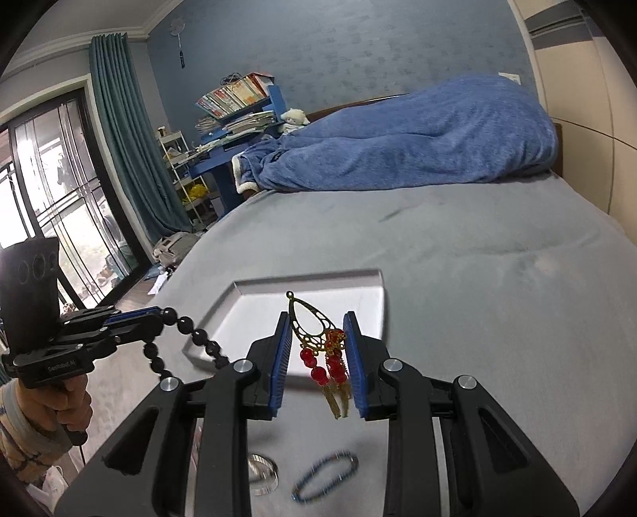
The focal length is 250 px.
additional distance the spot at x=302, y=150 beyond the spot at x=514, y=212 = 57.7 cm
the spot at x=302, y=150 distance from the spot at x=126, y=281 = 192.7 cm
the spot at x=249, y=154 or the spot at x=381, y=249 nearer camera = The spot at x=381, y=249
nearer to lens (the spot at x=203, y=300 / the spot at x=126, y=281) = The spot at x=203, y=300
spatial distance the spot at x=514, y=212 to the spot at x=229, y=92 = 186.6 cm
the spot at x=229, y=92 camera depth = 141.8 cm
